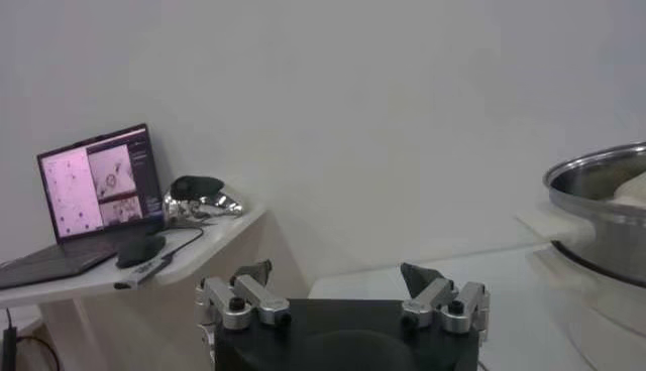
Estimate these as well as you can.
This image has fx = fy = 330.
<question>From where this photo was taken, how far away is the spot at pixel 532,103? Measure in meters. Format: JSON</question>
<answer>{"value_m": 0.652}</answer>
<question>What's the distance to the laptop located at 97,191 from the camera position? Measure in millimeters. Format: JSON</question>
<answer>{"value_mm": 903}</answer>
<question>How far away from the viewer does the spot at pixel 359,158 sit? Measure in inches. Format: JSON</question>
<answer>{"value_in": 29.4}</answer>
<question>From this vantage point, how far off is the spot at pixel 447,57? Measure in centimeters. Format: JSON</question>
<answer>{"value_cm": 66.9}</answer>
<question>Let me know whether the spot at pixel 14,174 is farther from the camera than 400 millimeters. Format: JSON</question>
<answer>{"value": true}</answer>
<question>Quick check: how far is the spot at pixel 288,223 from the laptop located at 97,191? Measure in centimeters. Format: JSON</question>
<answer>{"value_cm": 54.4}</answer>
